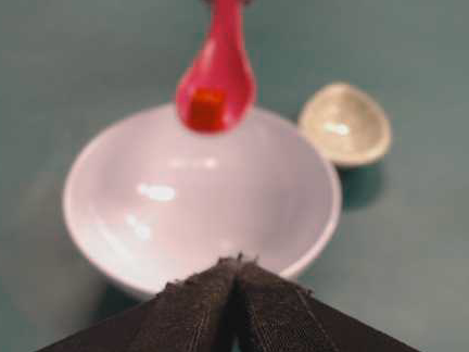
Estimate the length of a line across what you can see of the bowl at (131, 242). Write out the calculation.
Physical size ≈ 14.6 cm
Opposite edges: (63, 211), (336, 176)
Apparent size = √((336 − 63)² + (211 − 176)²) = 275 px
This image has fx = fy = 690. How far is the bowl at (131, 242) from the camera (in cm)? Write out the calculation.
Depth = focal length × physical size ÷ apparent size = 690 × 14.6 ÷ 275 = 36.6 cm
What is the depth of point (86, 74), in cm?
49.3
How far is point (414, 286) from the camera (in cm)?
38.0
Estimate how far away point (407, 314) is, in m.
0.366
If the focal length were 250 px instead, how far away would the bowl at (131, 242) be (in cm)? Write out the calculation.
Depth = focal length × physical size ÷ apparent size = 250 × 14.6 ÷ 275 = 13.3 cm
